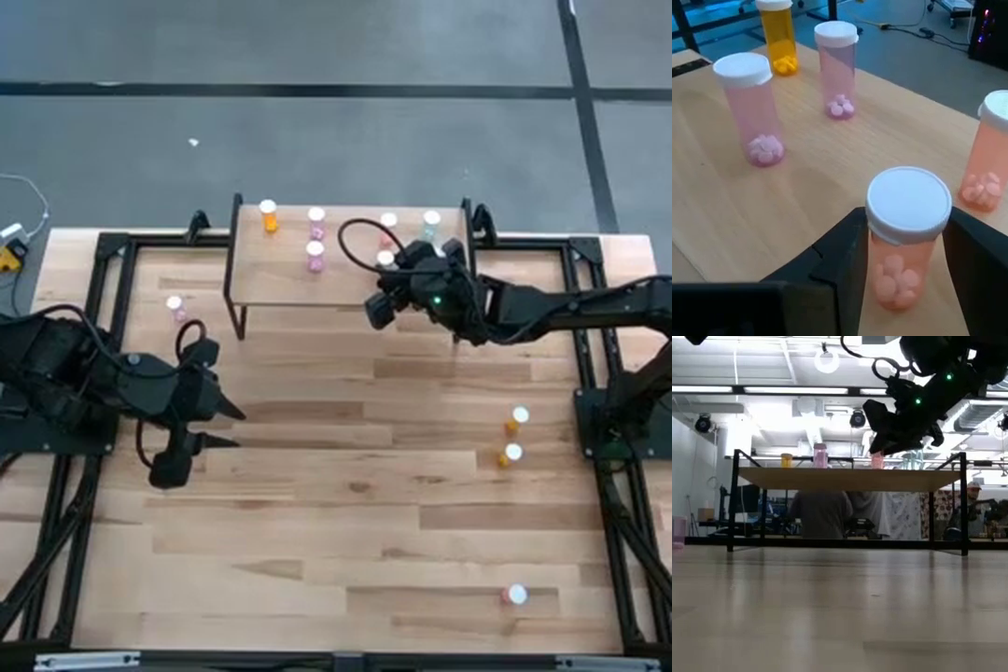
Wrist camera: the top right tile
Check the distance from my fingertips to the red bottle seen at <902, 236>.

21 millimeters

